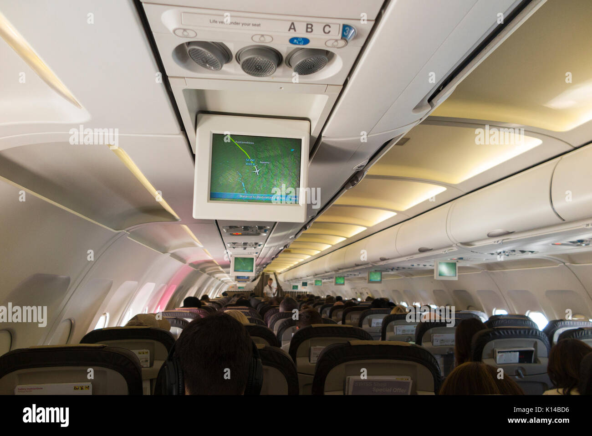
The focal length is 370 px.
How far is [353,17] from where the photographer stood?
178cm

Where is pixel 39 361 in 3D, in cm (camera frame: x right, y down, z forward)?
(-157, 88, 230)

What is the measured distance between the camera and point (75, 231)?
5.37m

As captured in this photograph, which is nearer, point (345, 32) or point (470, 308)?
point (345, 32)

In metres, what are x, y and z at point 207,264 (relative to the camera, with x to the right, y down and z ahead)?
(-4.08, 2.15, 17.31)

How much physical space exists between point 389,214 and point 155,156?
6.79 meters

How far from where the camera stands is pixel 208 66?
2.23m

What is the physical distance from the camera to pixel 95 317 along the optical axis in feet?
27.7

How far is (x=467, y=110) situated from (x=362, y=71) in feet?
8.07

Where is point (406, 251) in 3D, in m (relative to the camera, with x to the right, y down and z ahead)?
(2.52, 0.77, 8.51)

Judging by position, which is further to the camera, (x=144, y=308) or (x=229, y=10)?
(x=144, y=308)

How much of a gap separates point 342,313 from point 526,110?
691cm

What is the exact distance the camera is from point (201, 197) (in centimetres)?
297

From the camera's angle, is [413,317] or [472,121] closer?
[472,121]

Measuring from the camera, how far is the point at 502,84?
12.1 ft

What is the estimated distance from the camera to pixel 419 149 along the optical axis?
5418 millimetres

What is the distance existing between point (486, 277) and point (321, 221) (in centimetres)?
535

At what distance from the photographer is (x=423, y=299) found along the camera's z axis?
1630 cm

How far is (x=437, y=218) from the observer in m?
6.77

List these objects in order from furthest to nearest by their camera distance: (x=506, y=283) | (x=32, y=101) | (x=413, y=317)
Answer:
1. (x=506, y=283)
2. (x=413, y=317)
3. (x=32, y=101)

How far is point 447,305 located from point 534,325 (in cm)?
828

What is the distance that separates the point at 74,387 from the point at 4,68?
2220mm

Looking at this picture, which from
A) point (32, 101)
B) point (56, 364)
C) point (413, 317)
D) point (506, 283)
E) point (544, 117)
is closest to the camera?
point (56, 364)
